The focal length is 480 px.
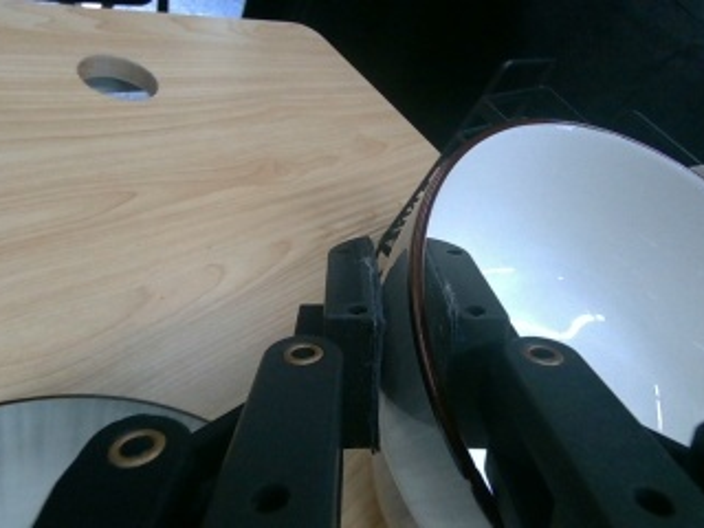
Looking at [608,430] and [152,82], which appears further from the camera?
[152,82]

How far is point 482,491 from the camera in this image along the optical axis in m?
0.073

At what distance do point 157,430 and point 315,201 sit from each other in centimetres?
27.8

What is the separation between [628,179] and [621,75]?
1033 millimetres

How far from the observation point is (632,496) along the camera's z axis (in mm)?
48

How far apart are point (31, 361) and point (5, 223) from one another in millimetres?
74

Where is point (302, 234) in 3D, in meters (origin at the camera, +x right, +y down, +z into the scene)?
(-0.032, -0.019, 0.305)

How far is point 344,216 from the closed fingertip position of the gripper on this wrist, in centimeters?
22.5

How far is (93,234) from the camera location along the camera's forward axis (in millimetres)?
238

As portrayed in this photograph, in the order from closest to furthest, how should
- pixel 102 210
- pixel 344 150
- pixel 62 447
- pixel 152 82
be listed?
pixel 62 447 < pixel 102 210 < pixel 152 82 < pixel 344 150

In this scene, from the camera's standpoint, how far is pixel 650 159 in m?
0.173

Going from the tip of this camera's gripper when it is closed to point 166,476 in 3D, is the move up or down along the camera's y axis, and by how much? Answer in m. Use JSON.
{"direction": "down", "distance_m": 0.017}

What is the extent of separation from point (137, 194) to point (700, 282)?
0.881ft

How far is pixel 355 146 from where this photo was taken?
0.400 metres

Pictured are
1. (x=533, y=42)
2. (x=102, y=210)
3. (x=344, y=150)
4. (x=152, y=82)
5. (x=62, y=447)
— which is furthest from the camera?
(x=533, y=42)

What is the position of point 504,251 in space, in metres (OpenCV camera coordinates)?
(0.058, -0.005, 0.182)

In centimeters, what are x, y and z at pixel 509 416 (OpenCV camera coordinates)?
(2.3, 2.2, 6.9)

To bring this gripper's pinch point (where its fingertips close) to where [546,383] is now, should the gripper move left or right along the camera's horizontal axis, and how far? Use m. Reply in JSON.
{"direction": "right", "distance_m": 0.017}

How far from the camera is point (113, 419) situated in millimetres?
154

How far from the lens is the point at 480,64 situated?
1.210m

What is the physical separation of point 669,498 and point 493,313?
0.036 m

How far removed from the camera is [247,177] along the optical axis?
316 millimetres

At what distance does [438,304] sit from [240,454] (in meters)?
0.045

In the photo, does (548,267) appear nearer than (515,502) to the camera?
No

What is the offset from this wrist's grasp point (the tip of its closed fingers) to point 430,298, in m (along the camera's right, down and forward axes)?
(0.006, -0.001, -0.022)

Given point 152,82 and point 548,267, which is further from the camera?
point 152,82

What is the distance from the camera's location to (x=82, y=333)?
20.5cm
